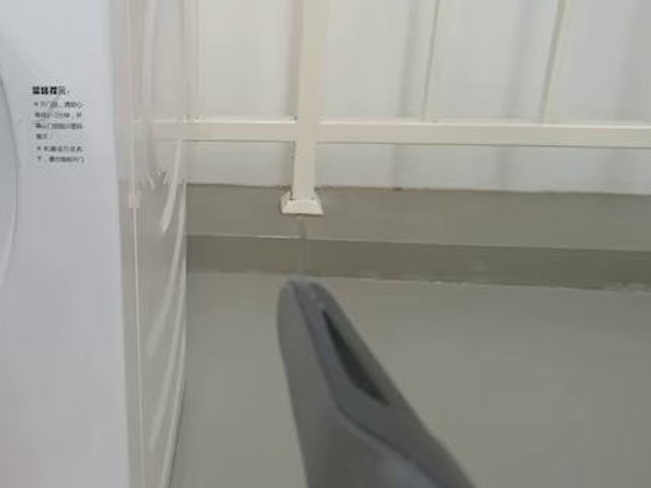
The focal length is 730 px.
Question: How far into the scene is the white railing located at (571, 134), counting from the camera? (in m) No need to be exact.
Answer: 1.5

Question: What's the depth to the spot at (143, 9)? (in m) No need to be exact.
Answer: 0.5

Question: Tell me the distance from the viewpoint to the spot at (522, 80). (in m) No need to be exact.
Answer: 1.6

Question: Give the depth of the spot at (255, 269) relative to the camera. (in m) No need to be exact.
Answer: 1.4

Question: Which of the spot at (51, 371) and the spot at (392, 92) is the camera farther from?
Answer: spot at (392, 92)

